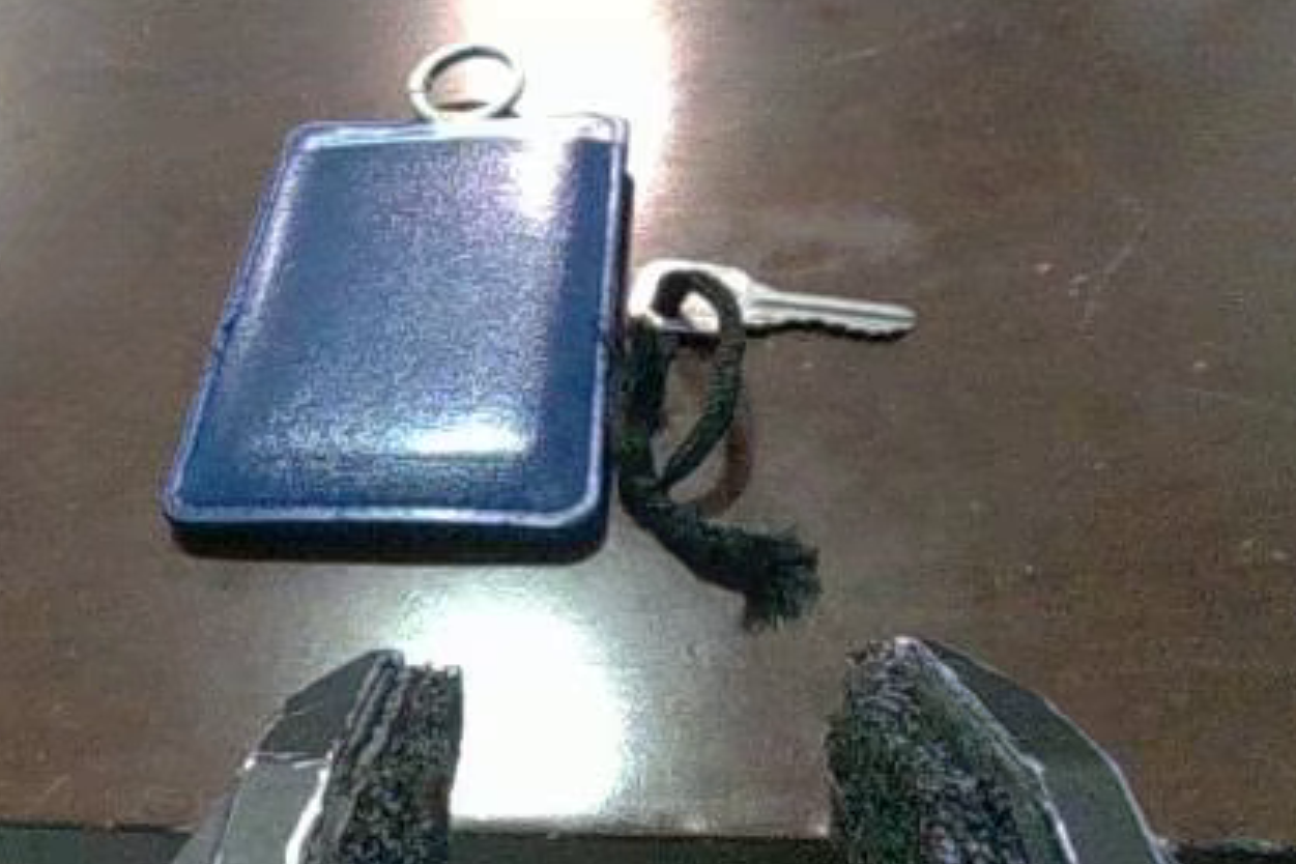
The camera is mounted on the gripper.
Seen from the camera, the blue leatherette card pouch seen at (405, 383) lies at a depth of 21 centimeters.
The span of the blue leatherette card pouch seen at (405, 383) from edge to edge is 7 centimeters.
